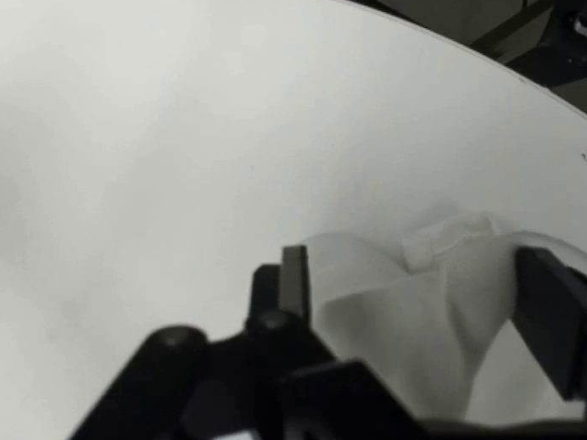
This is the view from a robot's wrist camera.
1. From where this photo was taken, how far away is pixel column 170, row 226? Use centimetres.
29.7 centimetres
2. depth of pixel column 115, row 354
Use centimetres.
30.3 centimetres
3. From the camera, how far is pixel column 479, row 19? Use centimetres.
109.8 centimetres
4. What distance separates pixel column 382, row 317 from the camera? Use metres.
0.212 metres
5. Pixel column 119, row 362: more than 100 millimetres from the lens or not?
yes
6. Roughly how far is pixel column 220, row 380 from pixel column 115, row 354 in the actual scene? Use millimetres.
204 millimetres
